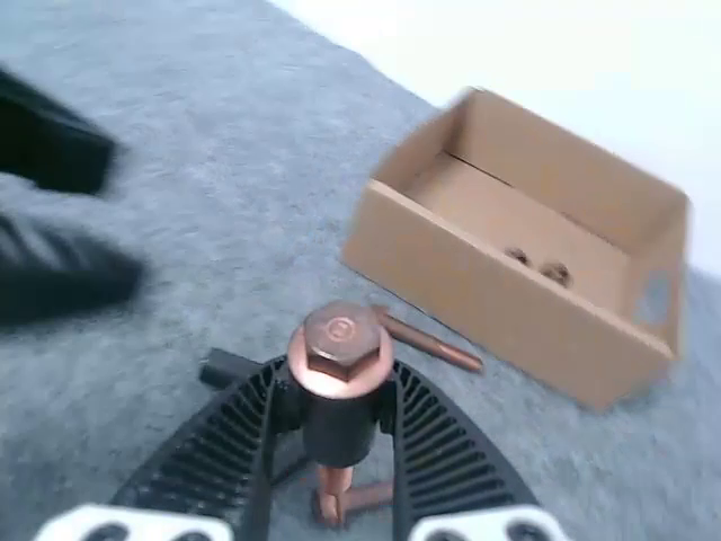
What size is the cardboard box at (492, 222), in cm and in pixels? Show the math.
Actual size ≈ 19.6 cm
Edge pixels: (381, 164), (678, 321)
Size in pixels = √((678 − 381)² + (321 − 164)²) = 336 px
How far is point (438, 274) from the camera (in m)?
0.295
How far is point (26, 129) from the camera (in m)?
0.100
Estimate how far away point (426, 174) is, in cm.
42.1
